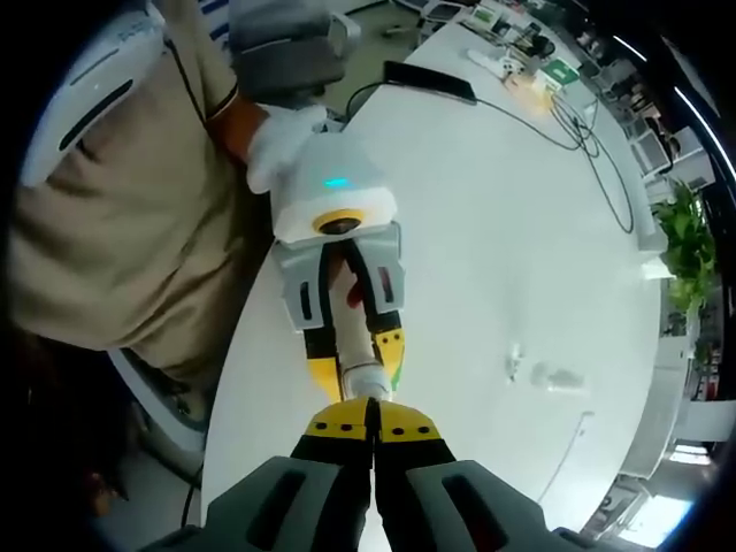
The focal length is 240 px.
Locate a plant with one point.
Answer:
(679, 242)

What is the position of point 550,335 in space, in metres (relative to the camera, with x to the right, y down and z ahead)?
(0.246, 0.073, 0.281)

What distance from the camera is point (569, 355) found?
0.288 metres

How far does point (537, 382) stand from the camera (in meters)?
0.266

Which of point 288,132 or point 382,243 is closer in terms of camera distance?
point 288,132

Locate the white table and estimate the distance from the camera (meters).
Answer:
(495,230), 0.280 meters

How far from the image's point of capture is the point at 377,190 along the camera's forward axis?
0.112 meters

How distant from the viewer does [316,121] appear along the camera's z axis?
4.22 inches

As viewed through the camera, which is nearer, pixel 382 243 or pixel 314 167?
pixel 314 167

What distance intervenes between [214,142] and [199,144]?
0.160ft

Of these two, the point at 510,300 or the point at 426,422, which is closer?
the point at 426,422

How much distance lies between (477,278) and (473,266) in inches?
0.61

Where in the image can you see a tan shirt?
(102,230)

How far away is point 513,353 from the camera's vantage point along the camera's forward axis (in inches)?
10.38

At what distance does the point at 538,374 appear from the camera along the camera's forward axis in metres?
0.265

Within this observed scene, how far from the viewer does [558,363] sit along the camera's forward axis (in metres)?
0.281

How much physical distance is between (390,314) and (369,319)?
1.5 centimetres

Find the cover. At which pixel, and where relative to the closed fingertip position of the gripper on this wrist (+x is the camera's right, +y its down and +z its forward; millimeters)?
[556, 378], offset (171, 42, 60)

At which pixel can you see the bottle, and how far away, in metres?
[350, 339], 0.225 metres

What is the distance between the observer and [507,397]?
0.255 m

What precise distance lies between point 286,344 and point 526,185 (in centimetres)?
39.2

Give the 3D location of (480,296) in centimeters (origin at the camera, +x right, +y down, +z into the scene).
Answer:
(11.7, 1.4, 26.2)
